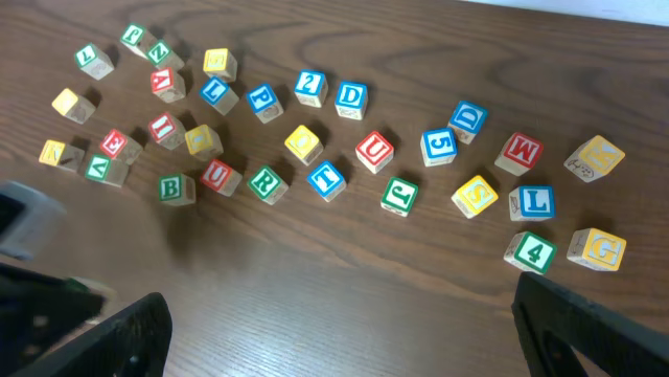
Distance of point column 420, row 345 from the lens? I need it in cm. Answer in a sentence.
Looking through the camera, point column 420, row 345 is about 33.8 cm away.
Distance of point column 362, row 20 from the lens? I need it in cm. Answer in a sentence.
Looking through the camera, point column 362, row 20 is about 43.5 cm away.
Distance of point column 306, row 342 from the lens? I need it in cm. Answer in a sentence.
Looking through the camera, point column 306, row 342 is about 35.6 cm away.
Distance of point column 249, row 171 from the lens? I need it in cm. Answer in a sentence.
Looking through the camera, point column 249, row 171 is about 41.2 cm away.
Distance of point column 607, row 93 from the lens? I need it in cm. Answer in a sentence.
Looking through the camera, point column 607, row 93 is about 36.4 cm away.
Distance of point column 460, row 356 from the lens? I need it in cm. Answer in a sentence.
Looking through the camera, point column 460, row 356 is about 33.0 cm away.
